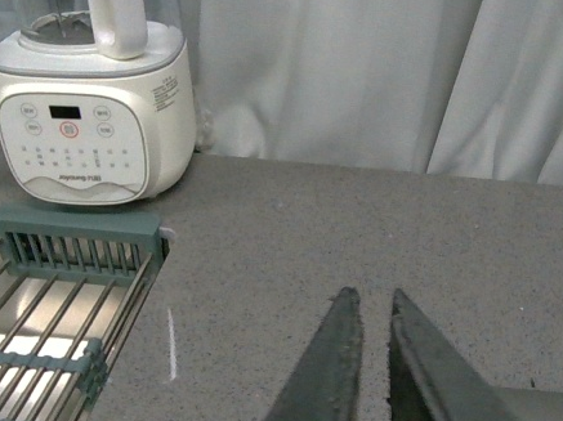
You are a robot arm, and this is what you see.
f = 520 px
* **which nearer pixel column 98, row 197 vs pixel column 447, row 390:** Pixel column 447, row 390.
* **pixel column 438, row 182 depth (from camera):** 705 millimeters.
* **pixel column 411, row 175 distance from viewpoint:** 716 millimeters.
